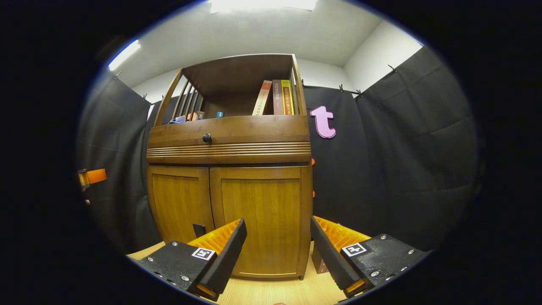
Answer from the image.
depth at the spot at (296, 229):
33.1cm.
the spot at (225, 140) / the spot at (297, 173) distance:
22.4cm.
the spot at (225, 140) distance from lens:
36.5cm.
